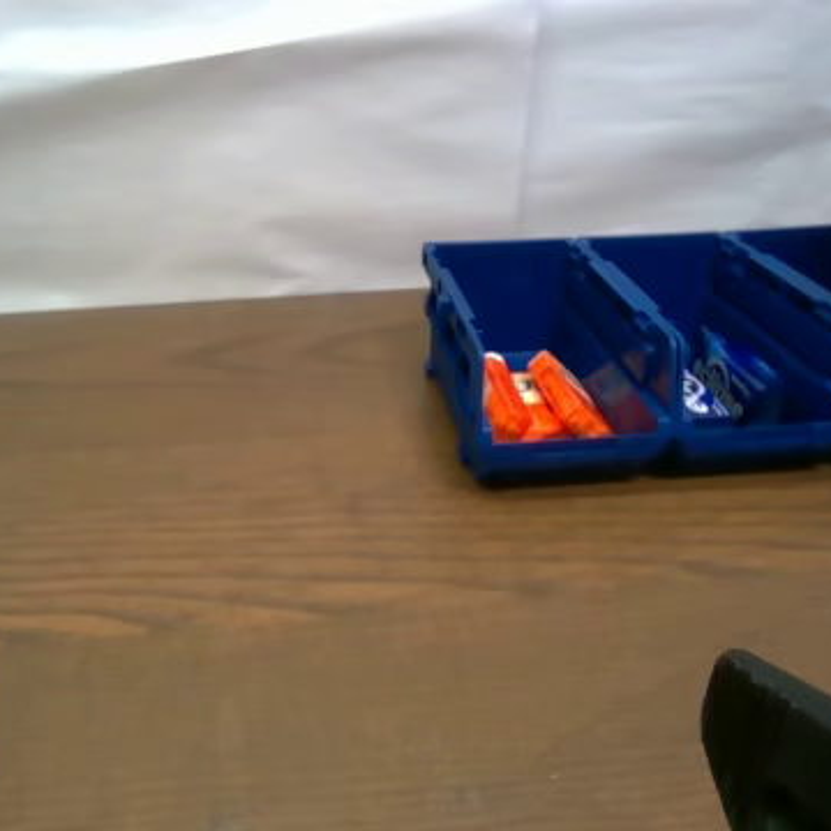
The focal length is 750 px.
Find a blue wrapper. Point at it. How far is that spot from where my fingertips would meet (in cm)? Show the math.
Where the fingertips would meet: pixel (329, 694), depth ≈ 9.6 cm
Blue wrapper: pixel (742, 379), depth ≈ 41.2 cm
Ahead = object depth − fingertip depth = 41.2 − 9.6 = 31.6 cm
Right of the fingertips ≈ 22.9 cm
Down from the fingertips ≈ -5.7 cm
Total distance = √(ahead² + right² + down²) = √(31.6² + 22.9² + (-5.7)²) = 39.4 cm
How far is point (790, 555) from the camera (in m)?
0.345
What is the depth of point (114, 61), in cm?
51.1
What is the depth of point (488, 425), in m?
0.368
